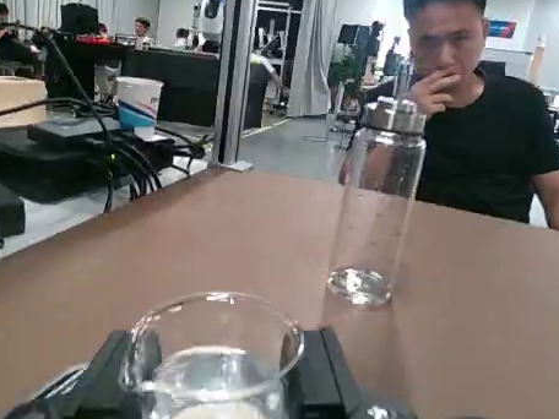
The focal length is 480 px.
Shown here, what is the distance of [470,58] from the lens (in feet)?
3.58

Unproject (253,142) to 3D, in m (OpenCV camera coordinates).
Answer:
(-0.314, -0.786, 5.546)

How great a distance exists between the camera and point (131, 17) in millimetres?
5868

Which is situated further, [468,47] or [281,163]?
[281,163]

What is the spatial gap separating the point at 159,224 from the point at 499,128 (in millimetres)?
952

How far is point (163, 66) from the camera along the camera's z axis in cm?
470.3

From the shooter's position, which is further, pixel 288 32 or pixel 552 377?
pixel 288 32

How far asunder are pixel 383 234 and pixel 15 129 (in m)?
0.56

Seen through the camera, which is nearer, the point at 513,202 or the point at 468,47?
the point at 468,47

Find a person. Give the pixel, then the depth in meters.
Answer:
(477, 131), 1.173 meters

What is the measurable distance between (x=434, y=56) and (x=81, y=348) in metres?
1.02

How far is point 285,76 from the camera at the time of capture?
602.9cm

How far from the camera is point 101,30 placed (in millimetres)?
5657

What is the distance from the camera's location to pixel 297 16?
19.264ft

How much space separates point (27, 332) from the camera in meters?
0.31

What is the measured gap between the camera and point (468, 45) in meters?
1.07

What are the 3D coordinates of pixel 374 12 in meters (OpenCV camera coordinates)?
(1.195, -2.488, 5.981)

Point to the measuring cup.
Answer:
(215, 396)

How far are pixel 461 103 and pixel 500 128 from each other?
0.11 metres
